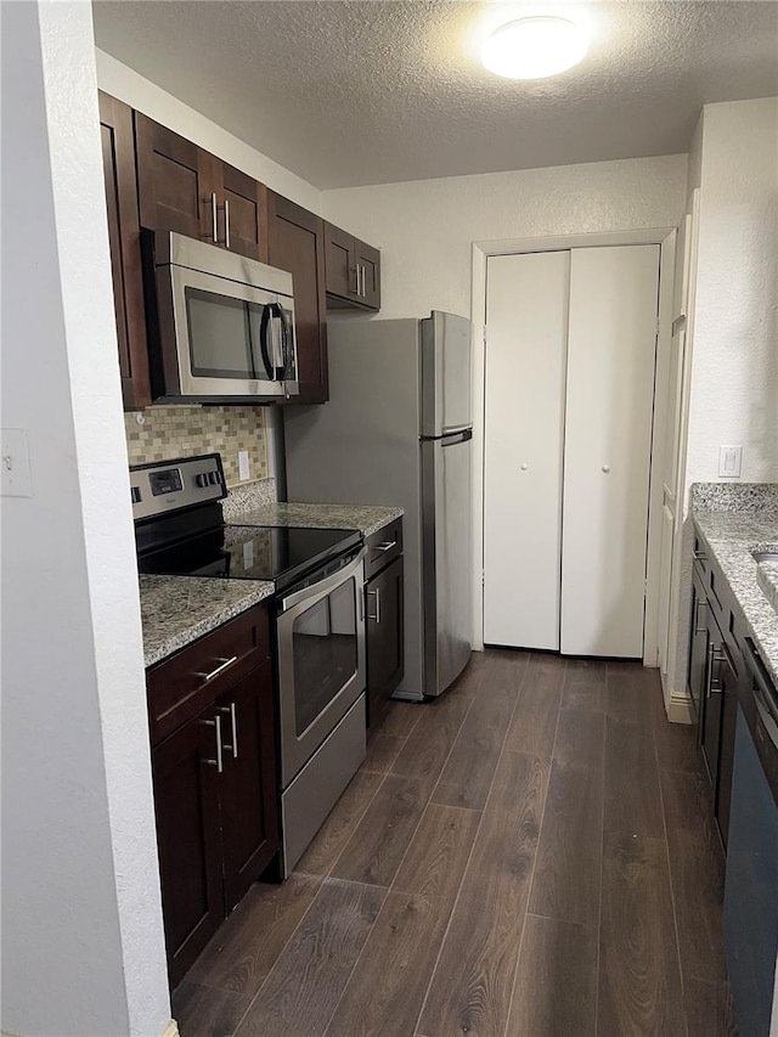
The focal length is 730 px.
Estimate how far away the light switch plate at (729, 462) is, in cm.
284.8
